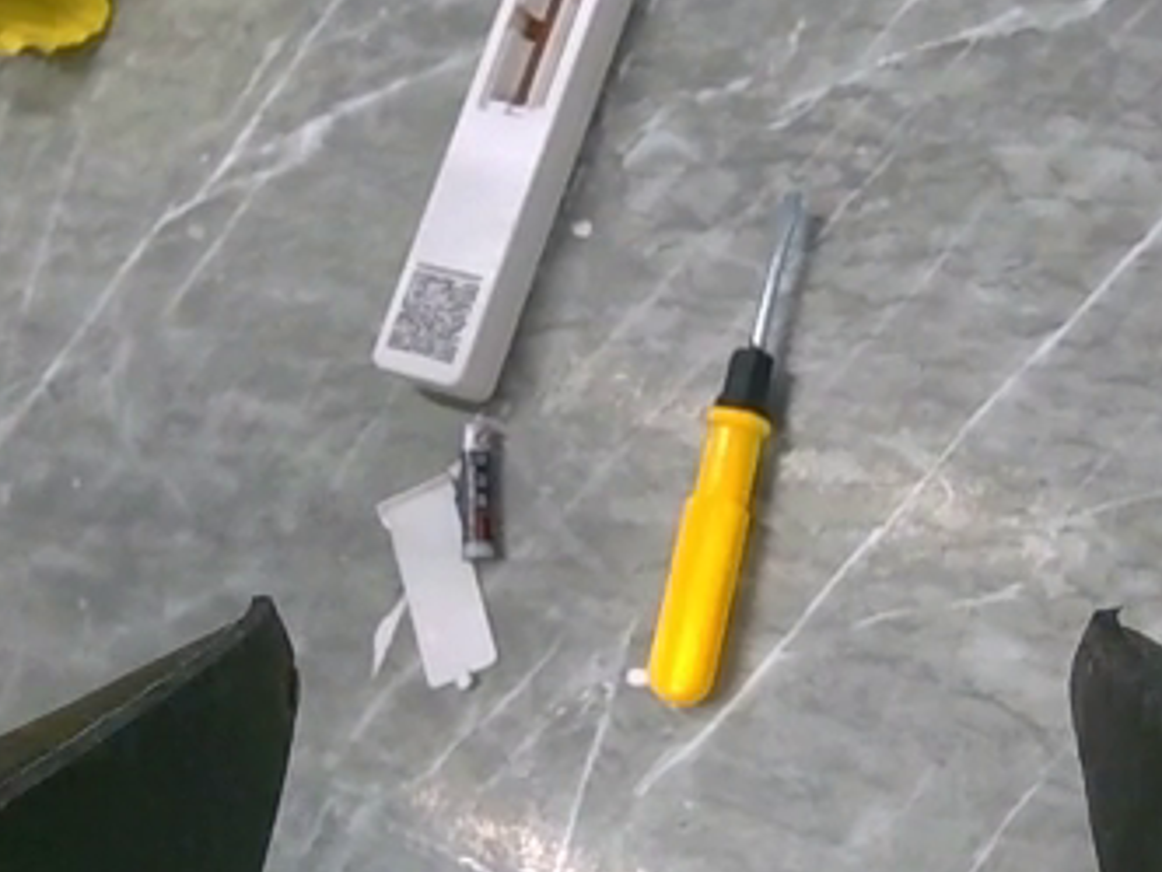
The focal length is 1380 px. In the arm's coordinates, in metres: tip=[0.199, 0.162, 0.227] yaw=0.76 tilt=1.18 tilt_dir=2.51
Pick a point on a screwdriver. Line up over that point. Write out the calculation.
Screwdriver: pixel (719, 509)
Spot straight below the gripper: (1050, 771)
Error right in the image ≈ -0.082 m
Error up in the image ≈ 0.071 m
Image right, in the arm's axes = (cos(yaw), sin(yaw)) = (cos(0.76), sin(0.76)) = (0.725, 0.689)
Image up, in the arm's axes = (-sin(yaw), cos(yaw)) = (-0.689, 0.725)
Move = error right * image right + error up * image up = -0.082 * (0.725, 0.689) + 0.071 * (-0.689, 0.725) = (-0.108, -0.005) m
Goal = tip + move = (0.199, 0.162) + (-0.108, -0.005) = (0.091, 0.157) m
Distance to move = sqrt((-0.108)^2 + (-0.005)^2) = 0.108 m
Already lined up (within 0.02 m)? 0.108 >= 0.02, so no
